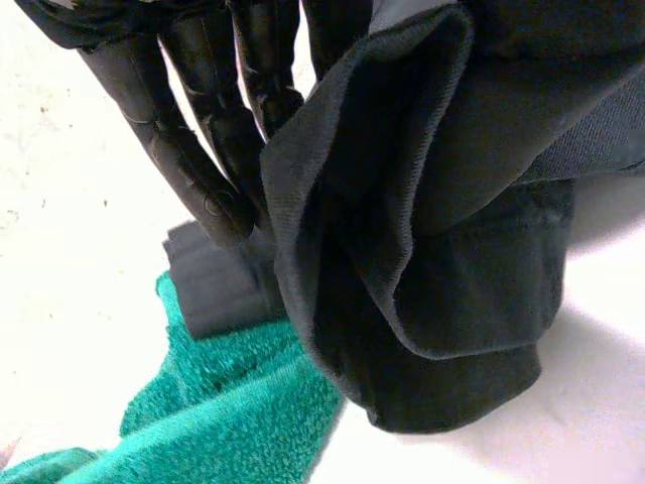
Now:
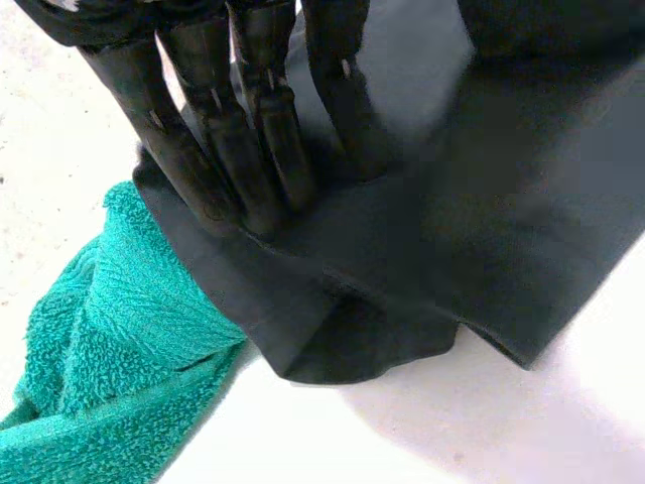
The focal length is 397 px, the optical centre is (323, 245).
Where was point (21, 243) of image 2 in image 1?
[122, 261]
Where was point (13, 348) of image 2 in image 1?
[122, 362]
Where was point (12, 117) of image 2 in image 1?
[113, 141]
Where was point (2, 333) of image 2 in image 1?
[111, 347]
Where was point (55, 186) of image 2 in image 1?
[150, 204]
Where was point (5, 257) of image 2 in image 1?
[109, 275]
